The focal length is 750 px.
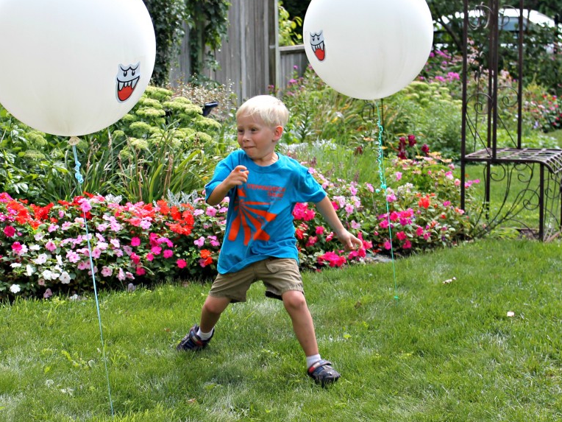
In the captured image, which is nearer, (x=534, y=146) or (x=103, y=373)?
(x=103, y=373)

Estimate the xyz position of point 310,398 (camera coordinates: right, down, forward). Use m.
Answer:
(0.13, 0.82, 3.30)

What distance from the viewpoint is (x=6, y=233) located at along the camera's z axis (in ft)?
14.9

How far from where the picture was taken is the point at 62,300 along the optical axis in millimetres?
4393

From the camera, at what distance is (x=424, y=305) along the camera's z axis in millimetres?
4352

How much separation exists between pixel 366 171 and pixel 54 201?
2.61 m

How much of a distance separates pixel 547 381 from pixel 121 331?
210 cm

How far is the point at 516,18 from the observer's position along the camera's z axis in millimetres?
15908

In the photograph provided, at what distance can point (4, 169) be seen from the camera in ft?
16.9

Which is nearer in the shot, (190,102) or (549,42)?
(190,102)

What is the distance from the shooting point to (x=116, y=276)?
4.72 meters

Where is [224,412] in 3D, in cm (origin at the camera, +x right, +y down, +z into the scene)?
(-24, 85, 318)

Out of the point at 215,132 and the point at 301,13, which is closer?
the point at 215,132

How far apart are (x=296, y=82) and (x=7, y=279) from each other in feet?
20.0

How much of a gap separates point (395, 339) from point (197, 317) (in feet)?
3.59

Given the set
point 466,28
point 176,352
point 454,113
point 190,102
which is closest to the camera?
point 176,352

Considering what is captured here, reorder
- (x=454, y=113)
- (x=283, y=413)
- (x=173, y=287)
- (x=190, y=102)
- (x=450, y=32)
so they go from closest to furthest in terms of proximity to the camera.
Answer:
(x=283, y=413)
(x=173, y=287)
(x=190, y=102)
(x=454, y=113)
(x=450, y=32)

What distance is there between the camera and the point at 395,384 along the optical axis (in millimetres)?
3394

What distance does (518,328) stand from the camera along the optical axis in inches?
154

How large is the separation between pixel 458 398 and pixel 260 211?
122 centimetres

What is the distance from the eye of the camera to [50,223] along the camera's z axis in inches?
189

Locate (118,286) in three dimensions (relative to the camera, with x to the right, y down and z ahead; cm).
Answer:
(-102, 48, 470)

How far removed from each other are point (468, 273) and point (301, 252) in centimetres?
112
